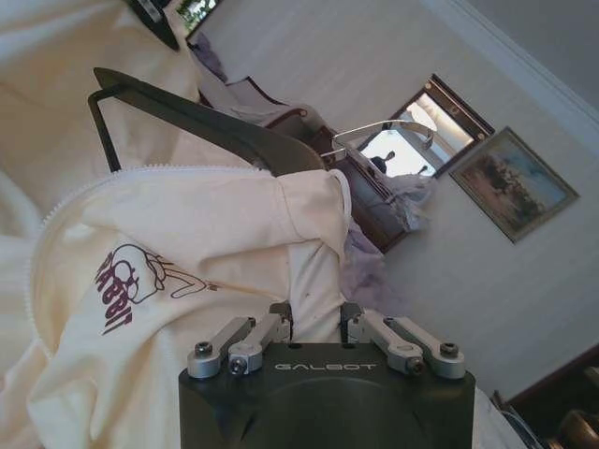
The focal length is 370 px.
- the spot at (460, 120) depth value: 3.2 meters
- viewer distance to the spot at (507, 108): 3.1 meters
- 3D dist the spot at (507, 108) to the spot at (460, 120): 0.4 meters
